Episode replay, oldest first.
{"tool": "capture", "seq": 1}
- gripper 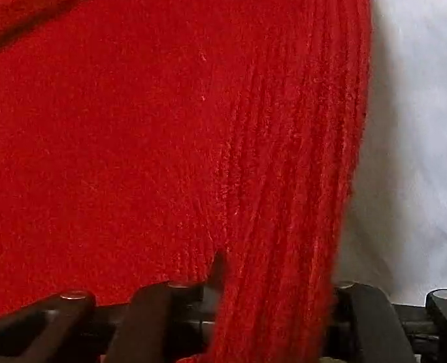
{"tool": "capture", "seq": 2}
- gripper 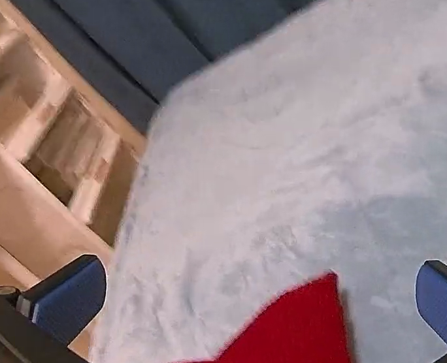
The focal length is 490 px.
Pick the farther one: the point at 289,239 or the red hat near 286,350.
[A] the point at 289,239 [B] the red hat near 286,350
A
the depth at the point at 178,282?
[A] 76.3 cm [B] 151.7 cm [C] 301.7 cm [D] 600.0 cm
A
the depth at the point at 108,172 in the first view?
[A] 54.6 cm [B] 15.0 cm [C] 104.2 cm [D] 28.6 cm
D
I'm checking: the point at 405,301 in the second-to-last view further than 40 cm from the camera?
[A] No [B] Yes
A
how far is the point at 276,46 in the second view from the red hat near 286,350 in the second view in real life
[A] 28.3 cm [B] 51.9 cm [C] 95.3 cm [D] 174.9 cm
C
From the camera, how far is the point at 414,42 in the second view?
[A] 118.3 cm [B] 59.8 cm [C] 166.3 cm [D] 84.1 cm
D
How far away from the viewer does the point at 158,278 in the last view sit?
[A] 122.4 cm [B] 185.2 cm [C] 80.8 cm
C
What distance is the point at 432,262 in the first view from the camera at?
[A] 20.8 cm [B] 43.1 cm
A
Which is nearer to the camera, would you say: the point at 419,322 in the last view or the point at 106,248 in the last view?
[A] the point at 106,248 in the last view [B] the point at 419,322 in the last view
B
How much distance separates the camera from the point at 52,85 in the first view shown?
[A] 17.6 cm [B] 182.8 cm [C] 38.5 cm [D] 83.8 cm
C
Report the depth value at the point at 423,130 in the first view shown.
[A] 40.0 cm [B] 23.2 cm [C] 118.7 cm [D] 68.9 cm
B
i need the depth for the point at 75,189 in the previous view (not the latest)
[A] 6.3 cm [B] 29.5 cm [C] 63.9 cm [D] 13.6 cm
B
